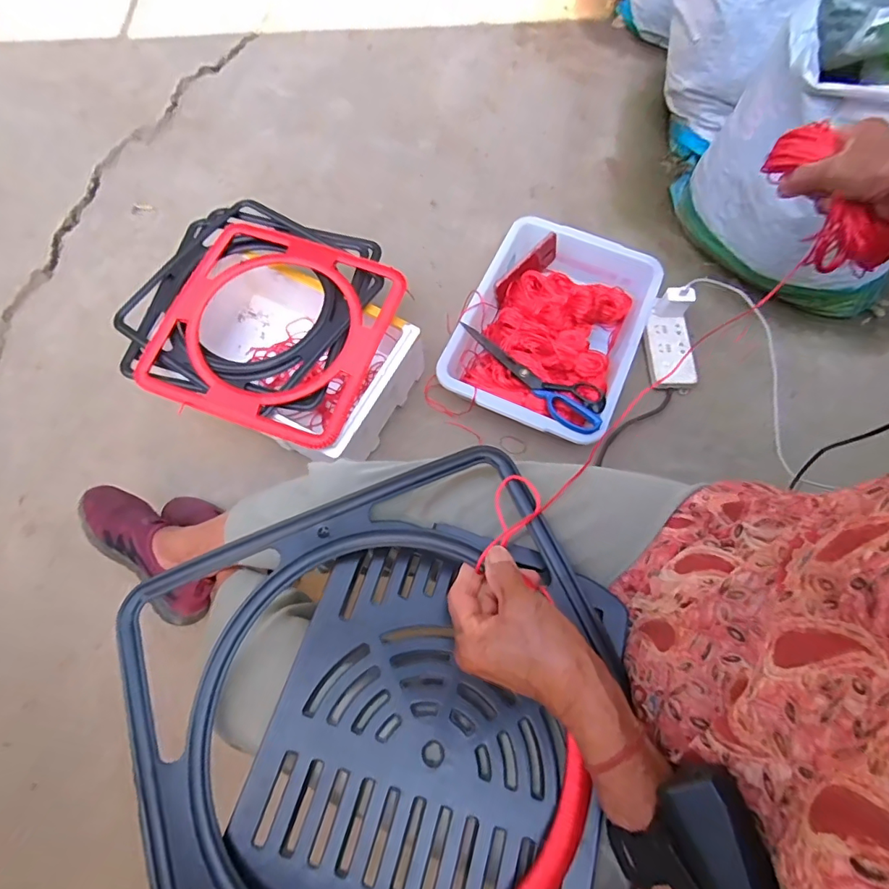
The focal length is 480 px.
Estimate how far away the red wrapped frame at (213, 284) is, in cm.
78.0
